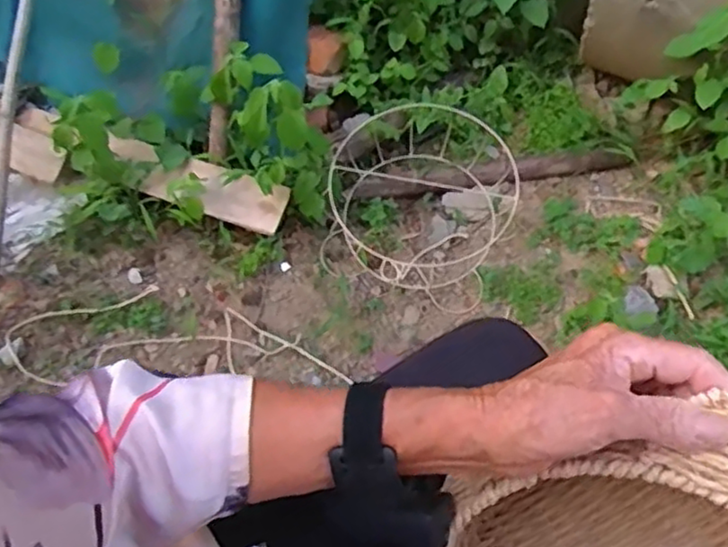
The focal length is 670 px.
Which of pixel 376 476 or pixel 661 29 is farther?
pixel 661 29

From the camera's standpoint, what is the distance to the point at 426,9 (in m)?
1.161

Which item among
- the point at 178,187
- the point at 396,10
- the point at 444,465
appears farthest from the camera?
the point at 396,10

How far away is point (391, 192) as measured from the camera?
1.155m

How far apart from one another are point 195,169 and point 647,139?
32.63 inches

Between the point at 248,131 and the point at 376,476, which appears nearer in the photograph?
the point at 376,476

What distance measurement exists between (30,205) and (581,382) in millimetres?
1078

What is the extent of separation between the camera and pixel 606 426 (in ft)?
1.013

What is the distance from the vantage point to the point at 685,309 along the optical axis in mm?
1066

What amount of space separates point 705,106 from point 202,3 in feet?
2.765

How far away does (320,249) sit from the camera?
1.125 meters

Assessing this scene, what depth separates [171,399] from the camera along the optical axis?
35.9 cm

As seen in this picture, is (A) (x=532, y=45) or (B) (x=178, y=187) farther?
(A) (x=532, y=45)

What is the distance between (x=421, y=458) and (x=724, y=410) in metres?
0.146

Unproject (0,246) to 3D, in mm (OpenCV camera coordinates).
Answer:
(-589, -43, 1090)

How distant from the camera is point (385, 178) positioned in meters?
1.147

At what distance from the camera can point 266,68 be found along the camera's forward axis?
3.390 feet

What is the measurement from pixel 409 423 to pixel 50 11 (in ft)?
3.604

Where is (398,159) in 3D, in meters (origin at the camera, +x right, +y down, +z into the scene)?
(0.061, -0.202, 1.196)

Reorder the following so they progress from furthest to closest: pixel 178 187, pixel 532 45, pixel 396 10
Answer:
pixel 532 45 > pixel 396 10 > pixel 178 187

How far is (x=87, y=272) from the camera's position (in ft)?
3.652

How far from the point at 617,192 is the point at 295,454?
3.318 ft

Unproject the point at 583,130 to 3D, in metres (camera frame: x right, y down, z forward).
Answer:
(0.385, -0.251, 1.180)
